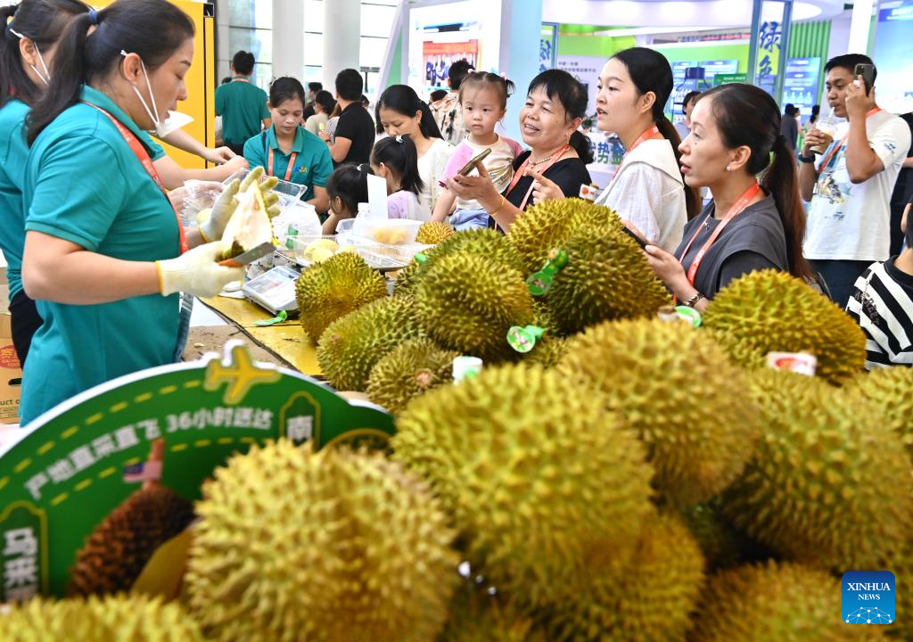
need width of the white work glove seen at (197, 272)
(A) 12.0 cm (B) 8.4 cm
B
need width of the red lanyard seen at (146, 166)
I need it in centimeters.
1.8 cm
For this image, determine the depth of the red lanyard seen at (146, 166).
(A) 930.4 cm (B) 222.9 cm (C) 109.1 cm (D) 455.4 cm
B
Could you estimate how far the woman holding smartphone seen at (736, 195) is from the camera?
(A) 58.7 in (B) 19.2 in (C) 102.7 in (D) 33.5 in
C
